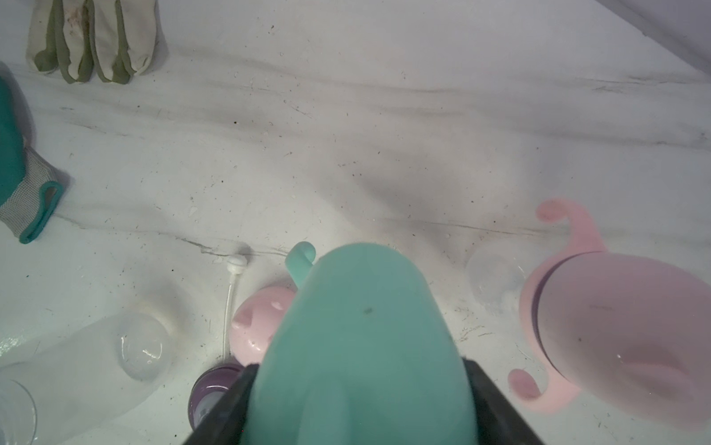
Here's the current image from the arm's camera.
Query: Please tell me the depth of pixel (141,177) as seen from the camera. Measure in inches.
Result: Roughly 12.5 inches.
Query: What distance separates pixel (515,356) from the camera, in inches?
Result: Roughly 11.5 inches.
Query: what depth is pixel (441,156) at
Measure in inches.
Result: Roughly 11.9 inches.
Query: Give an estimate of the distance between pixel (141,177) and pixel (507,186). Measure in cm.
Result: Roughly 38.0 centimeters.
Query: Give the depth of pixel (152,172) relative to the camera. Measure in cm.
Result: Roughly 31.7 centimeters.
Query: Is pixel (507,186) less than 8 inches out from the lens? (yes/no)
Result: No.
